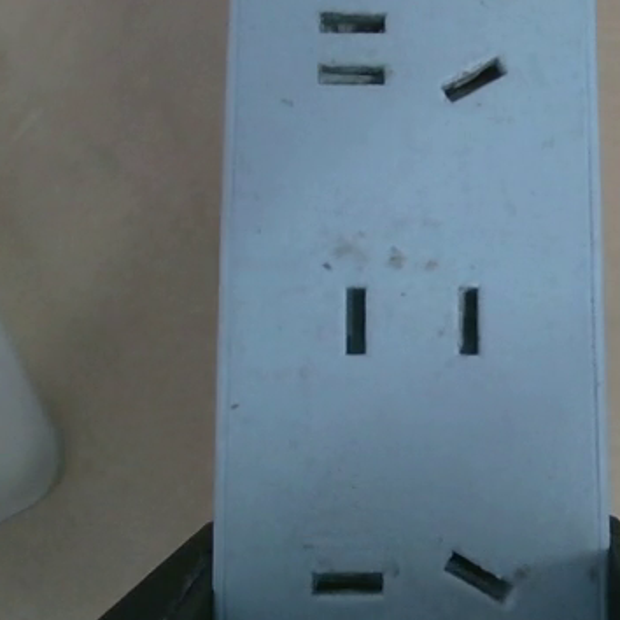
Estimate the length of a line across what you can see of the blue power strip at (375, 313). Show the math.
Physical span ≈ 4.3 cm
Opposite edges: (221, 313), (601, 313)
Span in pixels = 601 - 221 = 380 px
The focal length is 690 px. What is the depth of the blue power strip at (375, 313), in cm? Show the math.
Distance from the camera = focal length × physical span / span in pixels = 690 × 4.3 / 380 = 7.8 cm
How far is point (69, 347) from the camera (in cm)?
12.5
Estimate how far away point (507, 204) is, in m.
0.078
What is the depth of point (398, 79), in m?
0.080
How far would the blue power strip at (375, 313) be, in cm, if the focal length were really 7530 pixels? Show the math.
Distance from the camera = focal length × physical span / span in pixels = 7530 × 4.3 / 380 = 85.2 cm
